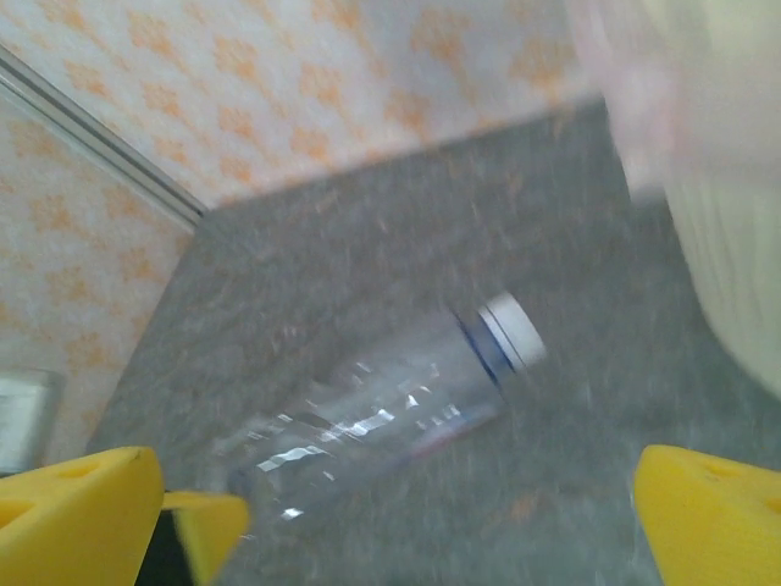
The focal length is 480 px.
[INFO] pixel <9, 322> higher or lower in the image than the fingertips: Higher.
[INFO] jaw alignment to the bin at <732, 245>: 117 mm to the right, 14 mm up.
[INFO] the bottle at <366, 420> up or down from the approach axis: Down.
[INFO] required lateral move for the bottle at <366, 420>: Left.
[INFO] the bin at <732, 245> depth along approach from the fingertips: 85 mm.
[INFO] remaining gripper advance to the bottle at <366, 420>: 112 mm.
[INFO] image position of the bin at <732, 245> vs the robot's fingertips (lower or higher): Higher.
